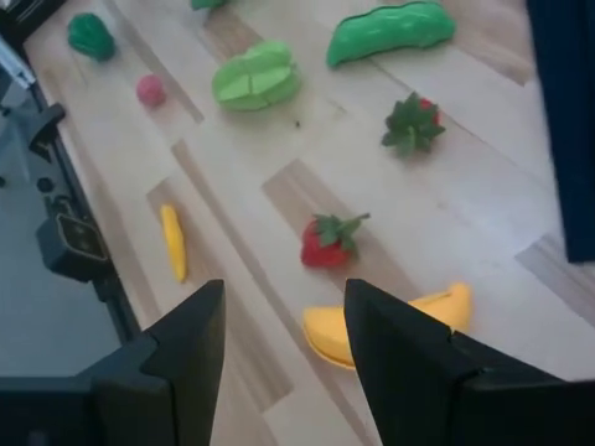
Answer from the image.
> Give the horizontal offset in the image from the fingertips to the strawberry near (331, 240). Answer in cm. Answer in JSON. Count right as positive.
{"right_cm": 3.9}
> What translation, sideways and vertical only, points the jaws at the yellow banana near (327, 331)? Answer in cm. Answer in JSON. Count right and up as positive.
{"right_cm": 3.4, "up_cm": -8.2}
> How far forward is the strawberry near (331, 240), measured from the fingertips along where the gripper points? Answer in cm. Answer in JSON.
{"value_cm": 13.1}
> Going 5 centimetres along the direction the fingers point: short of the yellow banana near (327, 331) still? Answer in JSON.
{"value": true}
